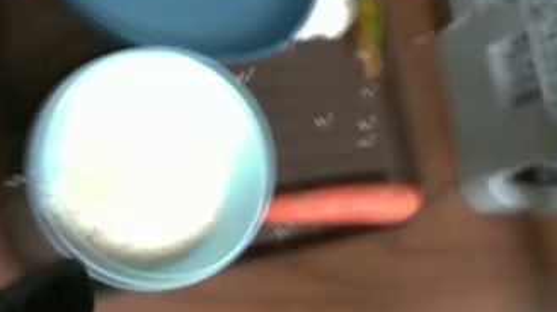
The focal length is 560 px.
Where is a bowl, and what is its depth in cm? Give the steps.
Position in the image: (142, 82)
Edges: (26, 169), (275, 169)
Size in pixels = 275 - 26 = 249 px
Real size: about 12.3 cm
Distance = focal length * real size / size in pixels = 560 * 12.3 / 249 = 27.7 cm
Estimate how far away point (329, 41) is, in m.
0.447
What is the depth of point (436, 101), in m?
0.512
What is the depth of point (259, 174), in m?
0.314
